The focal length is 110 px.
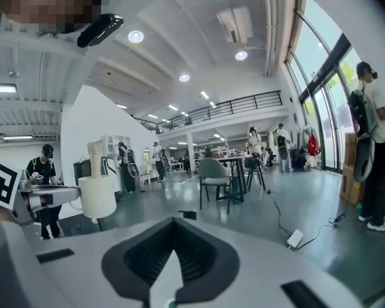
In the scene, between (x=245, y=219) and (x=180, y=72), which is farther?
(x=180, y=72)

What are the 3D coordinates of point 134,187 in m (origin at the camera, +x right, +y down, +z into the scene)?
(-1.629, 0.954, 2.907)

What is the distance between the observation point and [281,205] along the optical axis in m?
1.421

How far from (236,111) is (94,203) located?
21.477 ft

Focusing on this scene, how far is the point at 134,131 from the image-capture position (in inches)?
156.35

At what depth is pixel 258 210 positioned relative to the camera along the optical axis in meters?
1.426

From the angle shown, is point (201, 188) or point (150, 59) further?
point (150, 59)

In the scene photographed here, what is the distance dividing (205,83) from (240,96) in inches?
84.70

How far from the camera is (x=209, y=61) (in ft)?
17.860

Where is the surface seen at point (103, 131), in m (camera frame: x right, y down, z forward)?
(-2.634, -0.713, 2.821)

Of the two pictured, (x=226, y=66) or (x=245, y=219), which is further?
(x=226, y=66)

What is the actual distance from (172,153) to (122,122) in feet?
14.370

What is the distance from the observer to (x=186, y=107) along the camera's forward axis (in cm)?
860.8

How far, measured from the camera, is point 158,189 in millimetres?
3083

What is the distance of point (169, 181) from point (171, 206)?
230.2 cm

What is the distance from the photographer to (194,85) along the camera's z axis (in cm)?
651.6

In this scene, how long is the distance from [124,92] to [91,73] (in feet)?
7.745

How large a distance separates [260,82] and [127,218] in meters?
7.616

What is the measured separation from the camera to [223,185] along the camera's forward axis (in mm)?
1578

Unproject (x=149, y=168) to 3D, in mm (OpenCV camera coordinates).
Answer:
(-1633, 533, 4172)

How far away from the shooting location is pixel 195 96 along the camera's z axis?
7393 mm

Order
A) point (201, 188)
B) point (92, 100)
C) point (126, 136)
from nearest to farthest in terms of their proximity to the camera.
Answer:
point (201, 188), point (92, 100), point (126, 136)

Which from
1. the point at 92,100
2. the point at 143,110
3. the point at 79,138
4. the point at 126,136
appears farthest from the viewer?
the point at 143,110
